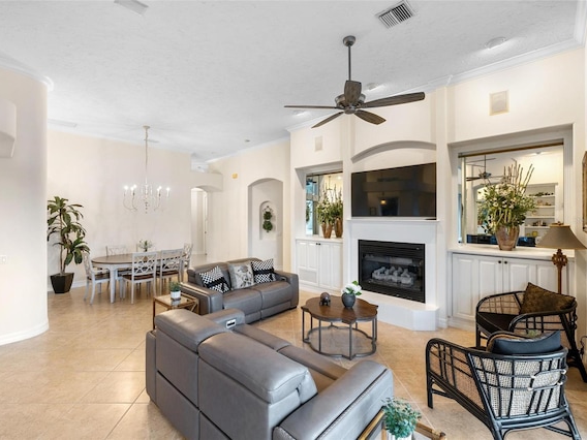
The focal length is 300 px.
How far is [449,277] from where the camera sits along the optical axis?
4.43 metres

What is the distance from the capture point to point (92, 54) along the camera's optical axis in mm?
3419

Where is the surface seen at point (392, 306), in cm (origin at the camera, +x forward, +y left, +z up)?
(459, -149, -131)

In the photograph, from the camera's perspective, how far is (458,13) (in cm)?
293

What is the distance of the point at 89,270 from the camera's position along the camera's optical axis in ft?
17.7

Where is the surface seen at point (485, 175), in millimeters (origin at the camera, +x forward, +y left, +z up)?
(4536, -2817, 664)

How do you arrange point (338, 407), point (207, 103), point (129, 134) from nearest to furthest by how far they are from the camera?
point (338, 407) < point (207, 103) < point (129, 134)

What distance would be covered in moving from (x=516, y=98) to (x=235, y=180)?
22.3 feet

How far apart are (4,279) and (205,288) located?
8.29ft

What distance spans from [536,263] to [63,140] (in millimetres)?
8618

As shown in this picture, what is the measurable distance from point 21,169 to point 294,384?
453 cm

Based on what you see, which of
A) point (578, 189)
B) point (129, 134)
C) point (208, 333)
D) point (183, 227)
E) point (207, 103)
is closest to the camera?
point (208, 333)

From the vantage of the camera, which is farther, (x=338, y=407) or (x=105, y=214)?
(x=105, y=214)

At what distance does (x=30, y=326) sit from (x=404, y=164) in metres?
5.98

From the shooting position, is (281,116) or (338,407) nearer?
(338,407)

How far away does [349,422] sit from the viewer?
5.01 ft

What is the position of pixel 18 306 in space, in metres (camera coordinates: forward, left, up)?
(3.75, 3.65, -1.14)

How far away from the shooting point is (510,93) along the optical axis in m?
3.91

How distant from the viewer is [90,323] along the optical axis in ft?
14.1

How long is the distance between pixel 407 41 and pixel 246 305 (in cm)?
391

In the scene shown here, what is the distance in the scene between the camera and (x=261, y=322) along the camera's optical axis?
15.0 ft

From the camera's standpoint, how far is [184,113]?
5457 millimetres
